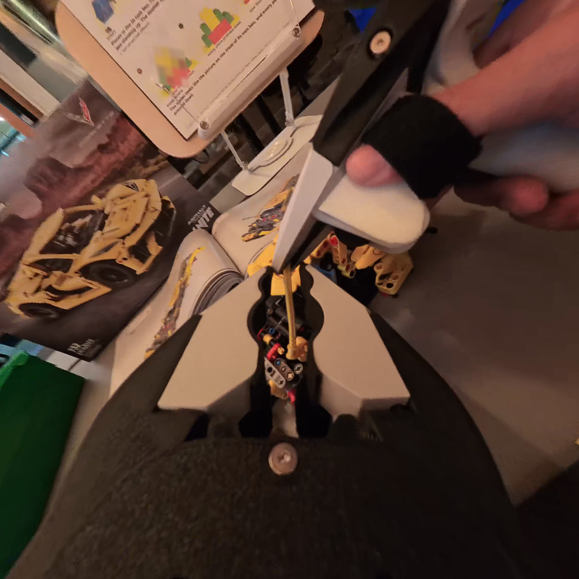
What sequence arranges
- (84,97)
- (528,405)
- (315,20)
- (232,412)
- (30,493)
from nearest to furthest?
(232,412)
(528,405)
(30,493)
(84,97)
(315,20)

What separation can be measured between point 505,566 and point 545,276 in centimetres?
16.8

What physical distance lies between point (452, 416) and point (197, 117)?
474 mm

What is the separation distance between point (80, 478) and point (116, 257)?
0.467 metres

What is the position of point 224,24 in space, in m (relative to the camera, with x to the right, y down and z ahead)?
(-0.095, -0.387, 0.355)

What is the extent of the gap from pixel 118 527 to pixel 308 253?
0.130 meters

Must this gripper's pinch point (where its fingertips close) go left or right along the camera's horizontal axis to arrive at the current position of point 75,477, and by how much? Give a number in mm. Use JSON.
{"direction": "left", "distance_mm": 44}

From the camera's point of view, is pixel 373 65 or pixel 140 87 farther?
pixel 140 87

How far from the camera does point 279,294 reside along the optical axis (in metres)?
0.177

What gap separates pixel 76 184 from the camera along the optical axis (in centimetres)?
37.0

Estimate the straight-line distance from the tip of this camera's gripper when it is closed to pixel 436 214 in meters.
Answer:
0.152

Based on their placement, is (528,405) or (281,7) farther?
(281,7)

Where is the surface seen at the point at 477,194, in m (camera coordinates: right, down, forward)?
(0.089, -0.045, 0.115)

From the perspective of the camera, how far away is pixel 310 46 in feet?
6.116

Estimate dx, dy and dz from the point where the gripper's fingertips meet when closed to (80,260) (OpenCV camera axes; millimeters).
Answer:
(-346, -34, 250)

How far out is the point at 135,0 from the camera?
1.097ft

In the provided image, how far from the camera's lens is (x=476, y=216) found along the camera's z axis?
0.629 ft

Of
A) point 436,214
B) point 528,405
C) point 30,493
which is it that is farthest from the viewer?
point 30,493

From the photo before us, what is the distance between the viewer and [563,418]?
111 millimetres

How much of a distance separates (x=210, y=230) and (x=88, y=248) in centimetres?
20.2

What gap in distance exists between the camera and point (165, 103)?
1.214 ft

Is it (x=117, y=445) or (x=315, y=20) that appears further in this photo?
(x=315, y=20)

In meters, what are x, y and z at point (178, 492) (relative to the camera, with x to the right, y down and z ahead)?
(-0.020, 0.037, 0.045)

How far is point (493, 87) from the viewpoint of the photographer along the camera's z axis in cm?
7.4

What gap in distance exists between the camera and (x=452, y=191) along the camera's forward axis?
0.217 metres

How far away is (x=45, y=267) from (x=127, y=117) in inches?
10.58

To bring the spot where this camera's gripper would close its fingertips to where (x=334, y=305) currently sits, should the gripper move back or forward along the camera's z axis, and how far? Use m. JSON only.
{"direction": "back", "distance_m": 0.053}
